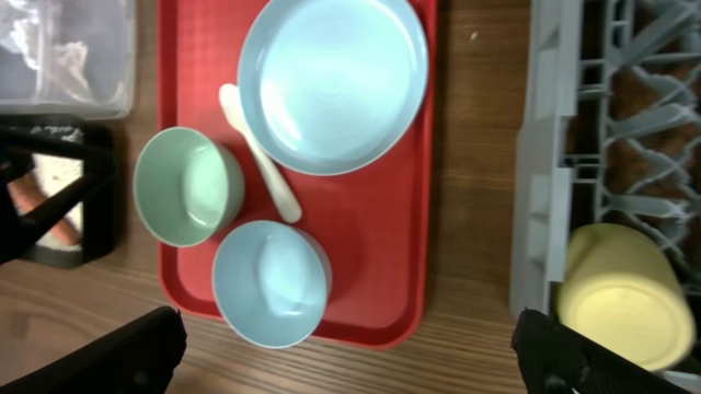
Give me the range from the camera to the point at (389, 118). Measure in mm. I'd say 325 millimetres.
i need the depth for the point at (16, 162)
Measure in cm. Approximately 24.7 centimetres.
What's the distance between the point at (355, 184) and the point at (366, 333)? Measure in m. Approximately 0.144 metres.
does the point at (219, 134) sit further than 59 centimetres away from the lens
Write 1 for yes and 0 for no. 0
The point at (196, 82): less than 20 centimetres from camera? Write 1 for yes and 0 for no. 0
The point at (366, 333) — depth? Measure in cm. Somewhere near 34.1 centimetres.
